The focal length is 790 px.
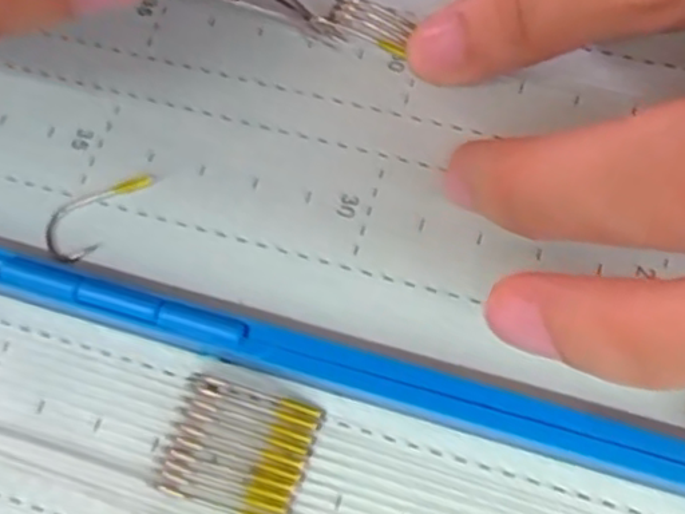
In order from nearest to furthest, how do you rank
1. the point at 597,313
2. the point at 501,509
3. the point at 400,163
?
the point at 597,313 < the point at 501,509 < the point at 400,163

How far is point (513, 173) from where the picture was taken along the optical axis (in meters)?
0.106

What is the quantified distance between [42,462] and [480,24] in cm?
10.0

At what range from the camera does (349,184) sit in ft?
0.453

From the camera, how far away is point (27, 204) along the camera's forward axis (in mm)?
143

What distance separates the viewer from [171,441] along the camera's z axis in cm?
12.5

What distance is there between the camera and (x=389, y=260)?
13.2cm

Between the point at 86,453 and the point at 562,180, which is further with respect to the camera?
the point at 86,453

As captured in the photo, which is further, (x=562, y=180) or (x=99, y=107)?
(x=99, y=107)

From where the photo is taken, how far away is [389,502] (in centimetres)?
11.8

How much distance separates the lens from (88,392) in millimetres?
129

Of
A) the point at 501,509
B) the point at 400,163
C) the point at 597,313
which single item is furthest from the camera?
the point at 400,163

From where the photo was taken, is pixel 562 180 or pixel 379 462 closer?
pixel 562 180

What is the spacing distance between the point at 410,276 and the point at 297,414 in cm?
2.9

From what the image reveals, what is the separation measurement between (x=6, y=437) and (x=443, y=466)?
0.069m

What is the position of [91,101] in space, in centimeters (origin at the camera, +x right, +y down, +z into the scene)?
(-4.7, -2.9, 15.0)

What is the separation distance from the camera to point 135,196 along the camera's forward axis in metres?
0.140

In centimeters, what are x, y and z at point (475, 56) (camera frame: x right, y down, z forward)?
(2.3, -3.4, 13.4)

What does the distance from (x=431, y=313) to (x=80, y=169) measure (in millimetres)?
68

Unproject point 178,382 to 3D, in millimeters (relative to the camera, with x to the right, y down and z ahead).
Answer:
(-26, 20, 128)

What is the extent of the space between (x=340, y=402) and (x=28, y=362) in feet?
0.170

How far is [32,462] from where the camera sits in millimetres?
126
